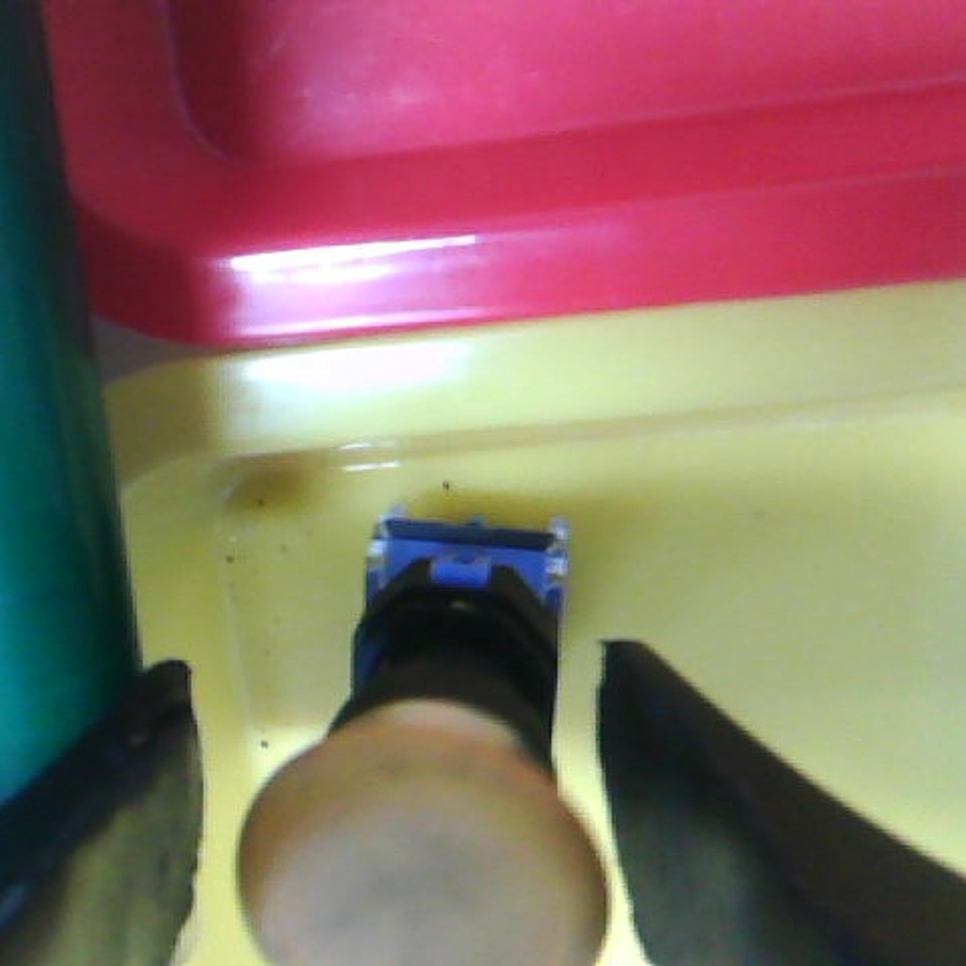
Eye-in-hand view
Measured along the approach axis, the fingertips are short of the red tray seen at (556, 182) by 4.6 cm.
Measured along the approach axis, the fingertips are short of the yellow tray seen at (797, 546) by 5.3 cm.
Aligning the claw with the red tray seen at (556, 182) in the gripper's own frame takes 2.0 cm to the right and 5.8 cm up.
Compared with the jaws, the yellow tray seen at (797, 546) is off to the right.
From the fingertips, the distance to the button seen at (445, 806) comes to 1.9 cm.
